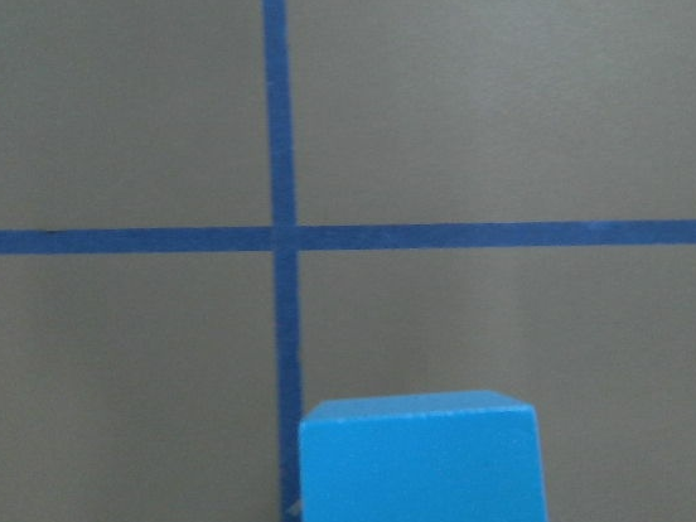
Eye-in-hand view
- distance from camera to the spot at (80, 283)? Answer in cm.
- 23.1 cm.
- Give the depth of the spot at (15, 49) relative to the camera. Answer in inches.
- 9.5 in.
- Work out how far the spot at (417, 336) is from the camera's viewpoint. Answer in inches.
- 8.8 in.
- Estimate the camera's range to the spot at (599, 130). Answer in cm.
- 22.8 cm.
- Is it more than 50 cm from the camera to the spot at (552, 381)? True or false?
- False.
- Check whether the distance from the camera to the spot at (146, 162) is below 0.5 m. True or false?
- True.
